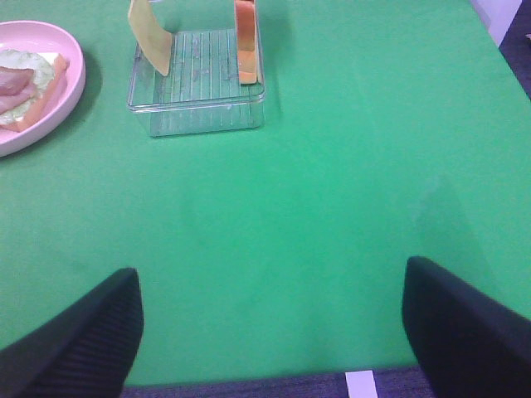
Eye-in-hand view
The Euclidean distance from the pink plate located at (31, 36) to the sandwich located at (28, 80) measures 4 in.
